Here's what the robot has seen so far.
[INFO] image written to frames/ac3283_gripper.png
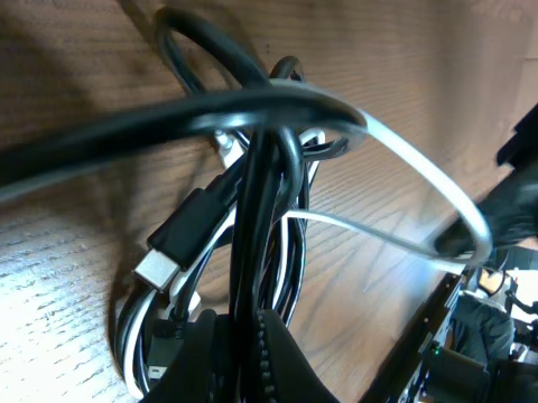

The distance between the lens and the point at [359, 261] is 302 mm.
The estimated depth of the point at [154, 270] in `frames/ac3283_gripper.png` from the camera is 115 mm.
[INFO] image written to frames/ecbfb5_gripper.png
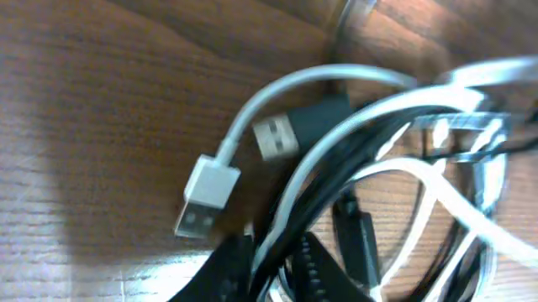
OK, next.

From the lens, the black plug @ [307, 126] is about 96 mm away.
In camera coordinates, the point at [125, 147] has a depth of 83 mm.
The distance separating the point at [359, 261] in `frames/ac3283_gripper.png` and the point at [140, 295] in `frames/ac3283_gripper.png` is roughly 211 mm.
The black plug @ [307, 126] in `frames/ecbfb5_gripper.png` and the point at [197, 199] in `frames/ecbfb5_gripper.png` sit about 46 mm from each other.
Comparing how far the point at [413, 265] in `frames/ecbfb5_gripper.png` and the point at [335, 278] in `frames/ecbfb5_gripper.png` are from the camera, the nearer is the point at [335, 278] in `frames/ecbfb5_gripper.png`.
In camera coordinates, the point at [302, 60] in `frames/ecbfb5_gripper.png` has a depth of 95 mm.
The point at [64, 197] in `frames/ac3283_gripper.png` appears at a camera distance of 103 mm.
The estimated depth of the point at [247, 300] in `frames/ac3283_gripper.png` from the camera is 79 mm.
